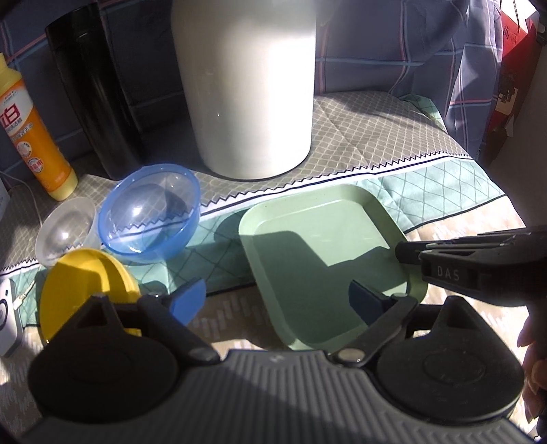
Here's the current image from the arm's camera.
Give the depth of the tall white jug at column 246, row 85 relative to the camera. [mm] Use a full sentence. The camera is separated from the tall white jug at column 246, row 85 by 201 millimeters.
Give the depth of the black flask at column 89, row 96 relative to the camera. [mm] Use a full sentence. The camera is separated from the black flask at column 89, row 96 by 200 millimeters.
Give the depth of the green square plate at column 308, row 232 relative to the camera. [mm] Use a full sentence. The camera is separated from the green square plate at column 308, row 232 by 230 millimeters.
